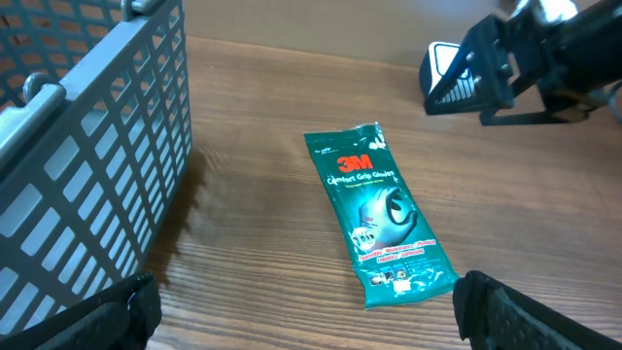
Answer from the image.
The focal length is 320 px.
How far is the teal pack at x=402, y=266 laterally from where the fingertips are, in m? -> right 0.113m
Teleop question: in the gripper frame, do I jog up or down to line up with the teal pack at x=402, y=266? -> down
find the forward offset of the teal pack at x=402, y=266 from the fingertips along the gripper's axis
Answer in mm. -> 232mm
